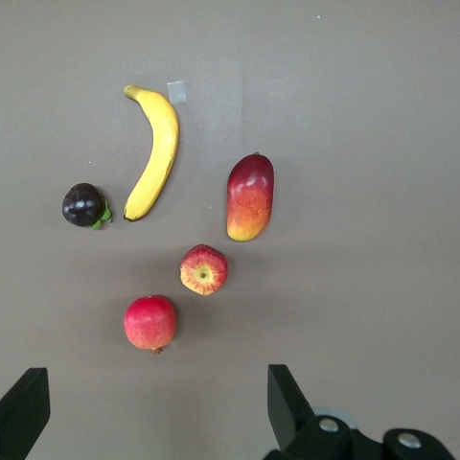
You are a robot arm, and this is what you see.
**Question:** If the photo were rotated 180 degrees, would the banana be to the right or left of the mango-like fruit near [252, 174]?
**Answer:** Right

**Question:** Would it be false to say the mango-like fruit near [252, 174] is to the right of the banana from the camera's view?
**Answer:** No

